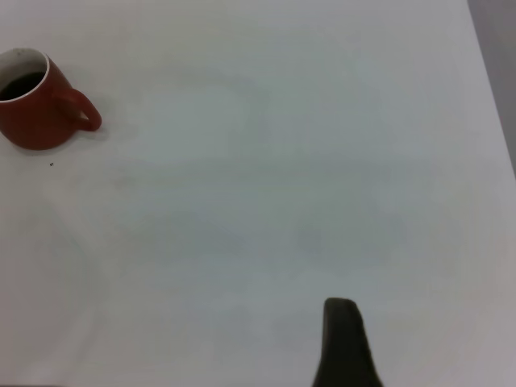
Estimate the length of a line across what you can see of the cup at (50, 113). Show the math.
Real size ≈ 10.2 cm
Edge pixels: (50, 60), (50, 147)
Apparent size = 147 − 60 = 87 px
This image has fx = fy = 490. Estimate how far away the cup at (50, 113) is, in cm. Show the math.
Distance = focal length × real size ÷ apparent size = 490 × 10.2 ÷ 87 = 57.4 cm
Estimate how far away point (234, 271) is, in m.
0.498
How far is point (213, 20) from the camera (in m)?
0.679
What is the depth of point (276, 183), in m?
0.548
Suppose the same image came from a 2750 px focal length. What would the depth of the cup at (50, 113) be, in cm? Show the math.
Distance = focal length × real size ÷ apparent size = 2750 × 10.2 ÷ 87 = 322.4 cm
